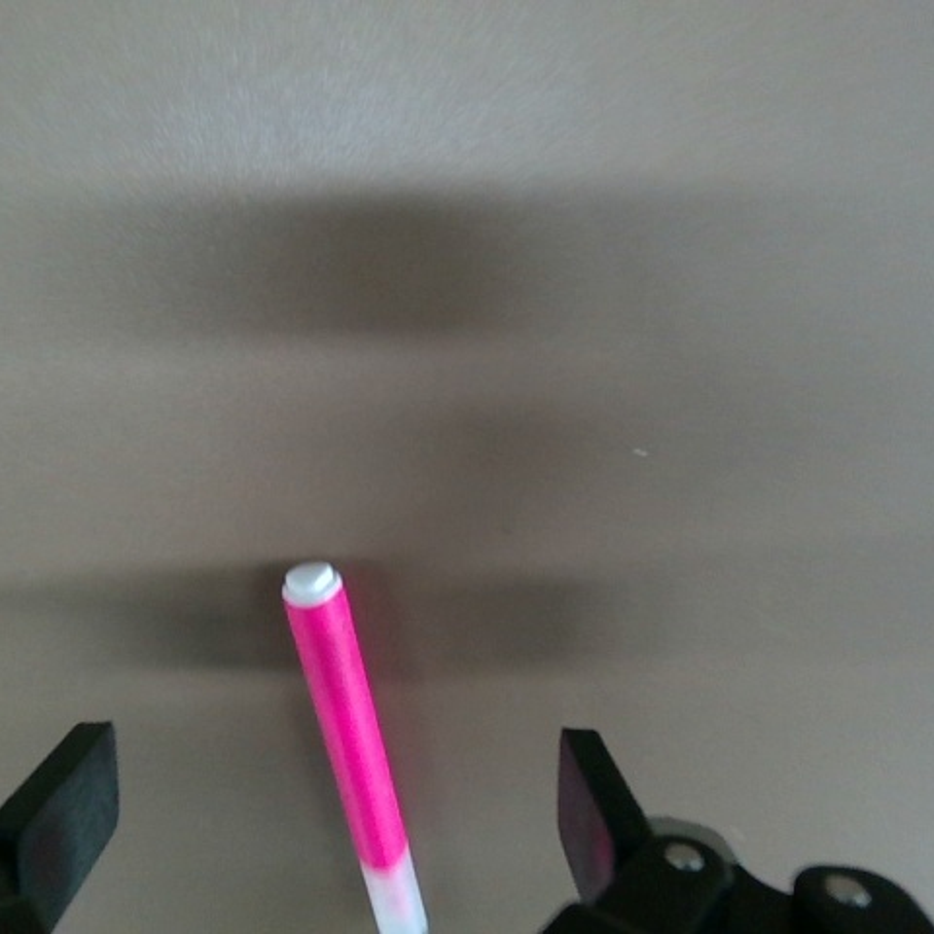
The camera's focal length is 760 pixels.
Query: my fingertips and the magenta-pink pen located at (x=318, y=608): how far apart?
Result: Roughly 0.036 m.
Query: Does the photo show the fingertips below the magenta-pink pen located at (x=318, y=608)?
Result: Yes.
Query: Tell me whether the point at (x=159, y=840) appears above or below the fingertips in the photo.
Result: Below.
